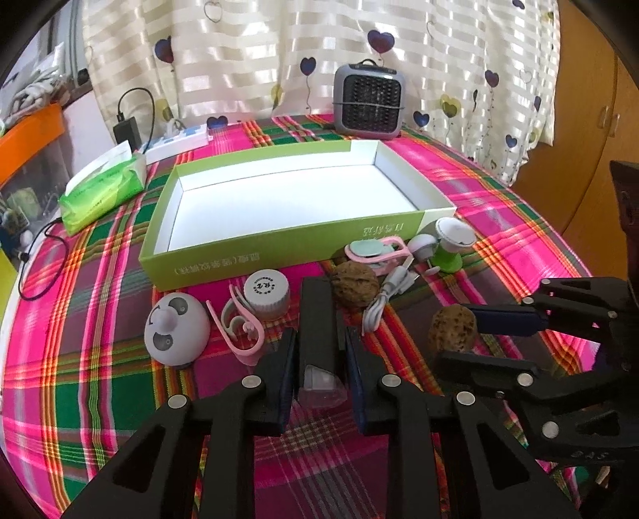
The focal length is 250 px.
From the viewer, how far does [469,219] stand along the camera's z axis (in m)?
0.227

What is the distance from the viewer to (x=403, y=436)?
2.07 inches

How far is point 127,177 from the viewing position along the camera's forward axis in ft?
0.717

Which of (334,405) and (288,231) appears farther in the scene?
(288,231)

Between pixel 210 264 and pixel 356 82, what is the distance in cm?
34.8

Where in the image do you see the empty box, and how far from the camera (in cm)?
(239, 264), 15.5 cm

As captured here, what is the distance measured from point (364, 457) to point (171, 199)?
9.89 inches

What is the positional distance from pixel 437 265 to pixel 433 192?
2.88 inches

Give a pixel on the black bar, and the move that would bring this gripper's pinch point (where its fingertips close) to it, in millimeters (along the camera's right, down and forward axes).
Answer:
(317,318), offset (-1, -12, -17)

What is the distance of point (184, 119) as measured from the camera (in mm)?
375

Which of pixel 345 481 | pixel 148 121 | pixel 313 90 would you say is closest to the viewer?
pixel 345 481

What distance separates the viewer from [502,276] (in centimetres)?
17.5

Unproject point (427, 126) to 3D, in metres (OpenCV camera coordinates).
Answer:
(0.290, -0.386, 0.531)

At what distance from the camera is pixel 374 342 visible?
0.455 ft

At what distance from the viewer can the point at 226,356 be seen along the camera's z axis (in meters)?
0.128

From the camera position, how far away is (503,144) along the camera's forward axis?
597 mm

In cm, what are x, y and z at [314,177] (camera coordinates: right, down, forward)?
(-0.5, -10.4, 26.0)

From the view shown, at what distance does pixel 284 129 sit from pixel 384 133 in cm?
18.2

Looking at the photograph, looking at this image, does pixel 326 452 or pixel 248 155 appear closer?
pixel 326 452
